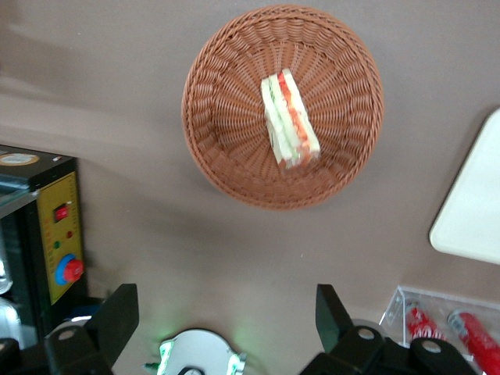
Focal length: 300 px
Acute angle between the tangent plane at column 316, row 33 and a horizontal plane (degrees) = 59 deg
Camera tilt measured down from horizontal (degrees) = 68 deg
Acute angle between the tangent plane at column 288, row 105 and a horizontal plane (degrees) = 51 deg
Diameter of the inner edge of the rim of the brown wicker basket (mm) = 274 mm
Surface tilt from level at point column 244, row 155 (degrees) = 5 deg
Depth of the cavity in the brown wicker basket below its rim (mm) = 44 mm
